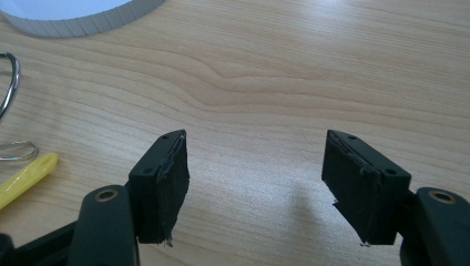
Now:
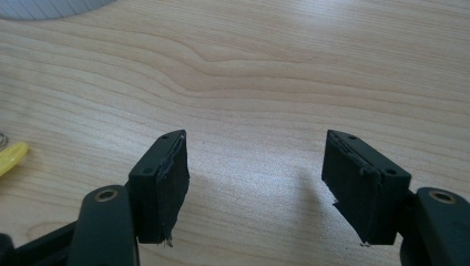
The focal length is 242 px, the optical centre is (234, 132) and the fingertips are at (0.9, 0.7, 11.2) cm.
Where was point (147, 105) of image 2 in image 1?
[167, 119]
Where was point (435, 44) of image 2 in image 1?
[441, 62]
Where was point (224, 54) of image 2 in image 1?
[239, 71]
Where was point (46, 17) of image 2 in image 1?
[72, 35]
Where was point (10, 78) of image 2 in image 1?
[40, 92]
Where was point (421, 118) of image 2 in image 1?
[429, 133]
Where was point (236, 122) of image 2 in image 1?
[251, 136]
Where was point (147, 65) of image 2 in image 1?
[167, 81]
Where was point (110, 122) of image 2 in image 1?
[132, 134]
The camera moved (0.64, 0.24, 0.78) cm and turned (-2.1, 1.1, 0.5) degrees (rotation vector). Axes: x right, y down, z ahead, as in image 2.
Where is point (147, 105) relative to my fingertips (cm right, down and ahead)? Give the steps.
In image 1: (167, 119)
Lens distortion: small
With the camera's turn undone = (167, 119) rotated by (2.1, -1.1, -0.5) degrees = (162, 111)
Shift in x = 162 − 147 = 15 px
Pixels from centre = 162 − 234 = -72 px
Depth = (focal length × move right − pixels from centre × move ahead) ÷ shift = (242 × 0.64 − (-72) × 0.78) ÷ 15 = (154.88 − (-56.16)) ÷ 15 = 211.04 ÷ 15 = 14.1 cm
Right of the camera = (x − centre x) × depth ÷ focal length = (147 − 234) × 14.1 ÷ 242 = -5.1 cm
Down from the camera = (y − centre y) × depth ÷ focal length = (105 − 132) × 14.1 ÷ 242 = -1.6 cm
Offset = (right, down, depth) − fingertips = (-5.1, -1.6, 14.1) − (0.9, 0.7, 11.2) = (-6.0, -2.3, 2.9) cm
Between the fingers? no
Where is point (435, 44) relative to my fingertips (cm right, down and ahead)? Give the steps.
In image 1: (441, 62)
Lens distortion: small
With the camera's turn undone = (441, 62) rotated by (2.1, -1.1, -0.5) degrees = (435, 52)
Shift in y = 52 − 44 = 8 px, too small to triangulate
Depth ≈ 15.7 cm
Right of the camera ≈ 13.2 cm
Down from the camera ≈ -5.8 cm
Offset = (right, down, depth) − fingertips = (13.2, -5.8, 15.7) − (0.9, 0.7, 11.2) = (12.3, -6.5, 4.5) cm
Between the fingers? no
